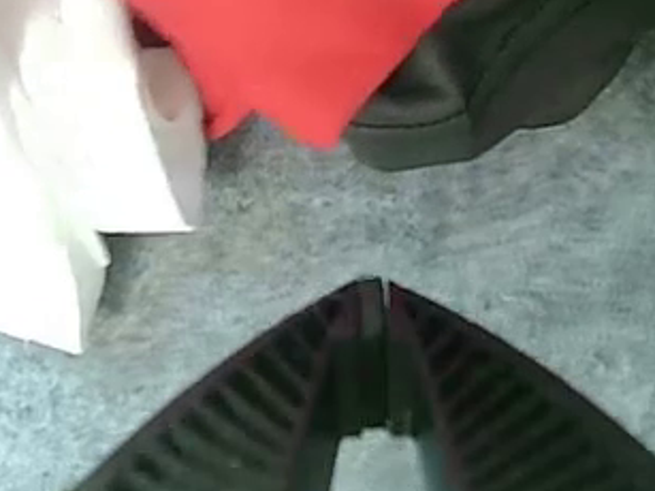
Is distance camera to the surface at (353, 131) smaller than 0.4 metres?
Yes.

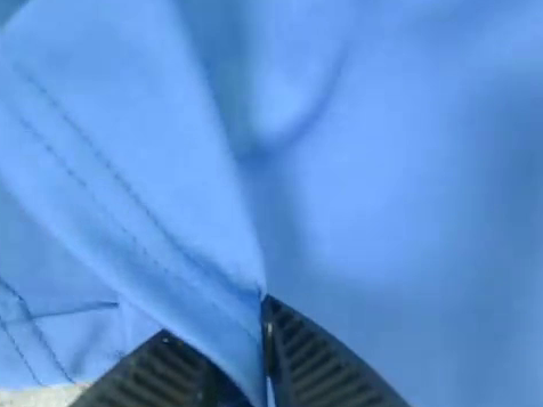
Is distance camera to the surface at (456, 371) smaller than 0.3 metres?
Yes.

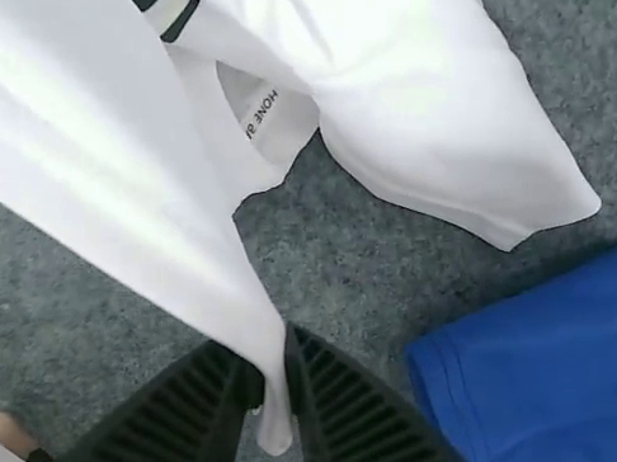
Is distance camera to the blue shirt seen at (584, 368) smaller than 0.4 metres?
Yes.

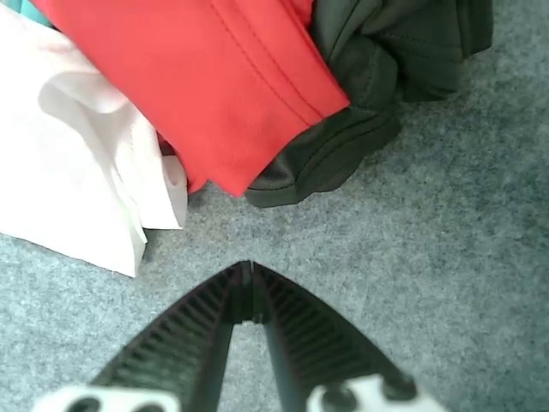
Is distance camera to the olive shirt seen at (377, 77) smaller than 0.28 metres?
Yes.

